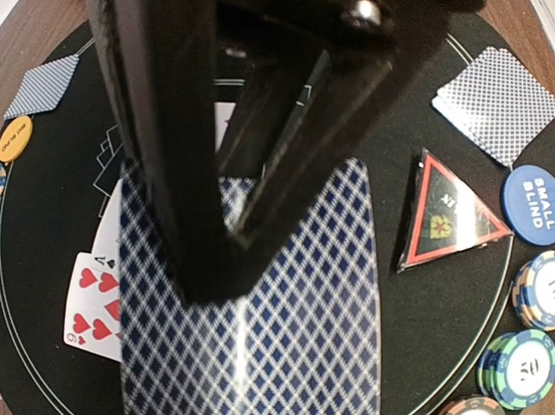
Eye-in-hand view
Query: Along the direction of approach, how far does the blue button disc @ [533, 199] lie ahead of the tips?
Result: Still 80 millimetres.
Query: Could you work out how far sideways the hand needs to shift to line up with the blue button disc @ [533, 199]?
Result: About 155 millimetres to the right, I think.
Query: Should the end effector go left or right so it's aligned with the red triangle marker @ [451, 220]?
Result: Right, no doubt.
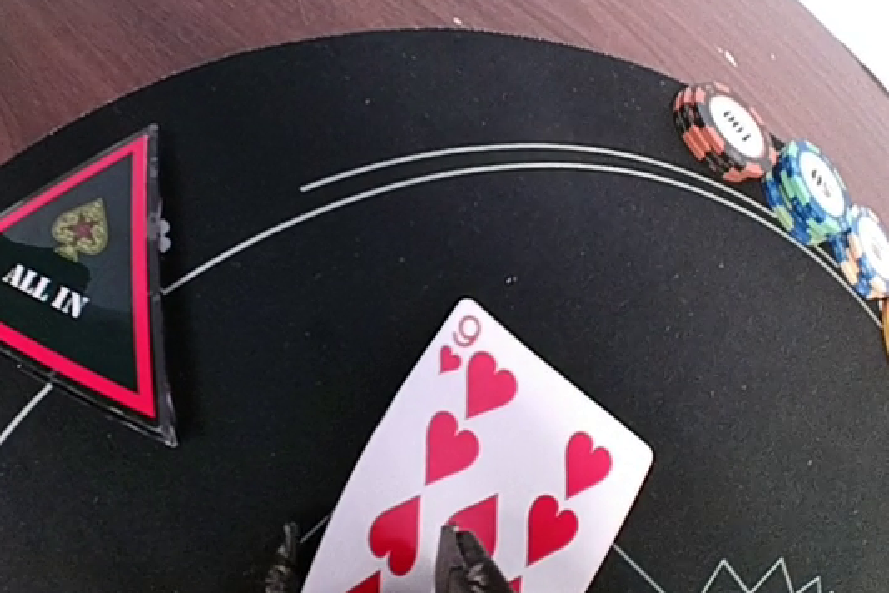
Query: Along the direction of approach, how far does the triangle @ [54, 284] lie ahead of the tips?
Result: Still 24 millimetres.
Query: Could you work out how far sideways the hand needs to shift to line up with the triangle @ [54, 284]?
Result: About 61 millimetres to the left, I think.
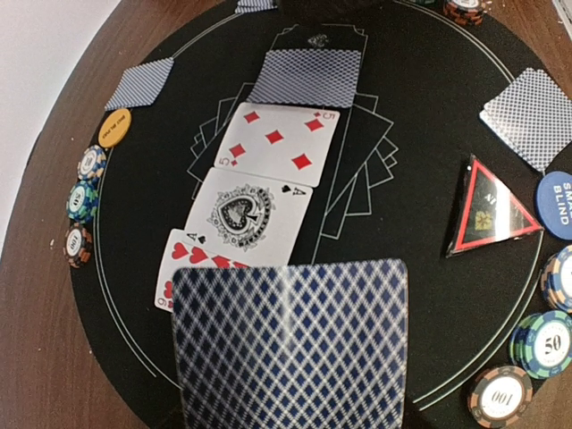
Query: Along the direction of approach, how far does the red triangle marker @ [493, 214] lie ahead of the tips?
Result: Still 80 millimetres.
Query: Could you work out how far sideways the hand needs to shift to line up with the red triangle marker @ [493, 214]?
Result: About 117 millimetres to the right, I think.
